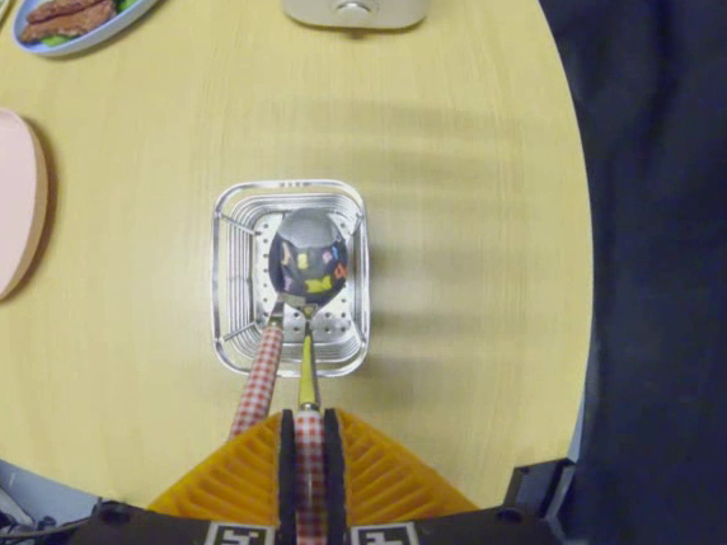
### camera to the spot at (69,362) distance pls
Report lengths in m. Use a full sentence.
The spot at (69,362) lies at roughly 0.275 m from the camera.

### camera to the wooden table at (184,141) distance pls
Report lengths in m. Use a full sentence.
The wooden table at (184,141) lies at roughly 0.295 m from the camera.

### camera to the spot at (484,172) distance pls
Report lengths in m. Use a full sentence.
The spot at (484,172) lies at roughly 0.309 m from the camera.

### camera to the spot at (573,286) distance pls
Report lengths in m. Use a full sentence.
The spot at (573,286) lies at roughly 0.310 m from the camera.

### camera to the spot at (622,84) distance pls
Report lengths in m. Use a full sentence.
The spot at (622,84) lies at roughly 0.635 m from the camera.

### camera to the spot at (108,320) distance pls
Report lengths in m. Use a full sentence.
The spot at (108,320) lies at roughly 0.282 m from the camera.

